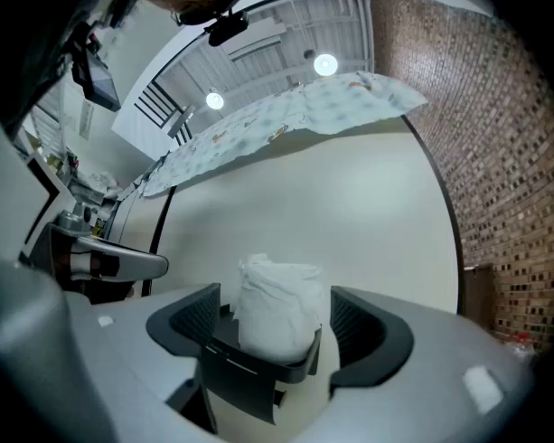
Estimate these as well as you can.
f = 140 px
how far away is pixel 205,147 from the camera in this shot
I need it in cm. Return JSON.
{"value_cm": 51.7}
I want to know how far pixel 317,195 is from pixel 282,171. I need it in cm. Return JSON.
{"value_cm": 10.7}
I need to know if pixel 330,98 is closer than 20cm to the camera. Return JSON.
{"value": false}
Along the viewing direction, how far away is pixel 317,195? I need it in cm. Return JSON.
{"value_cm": 23.9}
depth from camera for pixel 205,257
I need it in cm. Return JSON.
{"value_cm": 30.7}
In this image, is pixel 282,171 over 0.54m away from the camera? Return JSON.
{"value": false}
